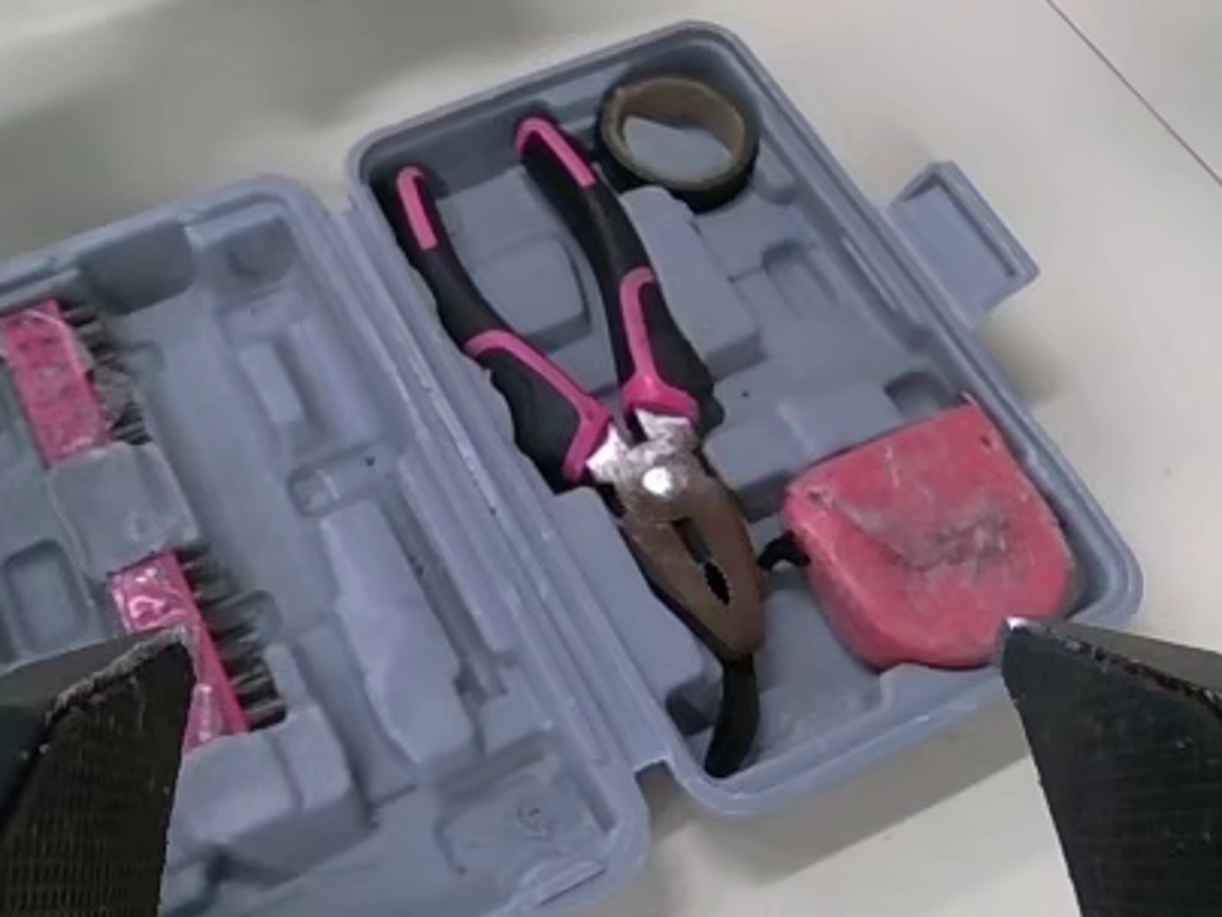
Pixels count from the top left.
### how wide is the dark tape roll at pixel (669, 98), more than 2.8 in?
no

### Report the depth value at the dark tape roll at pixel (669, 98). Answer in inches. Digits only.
12.9

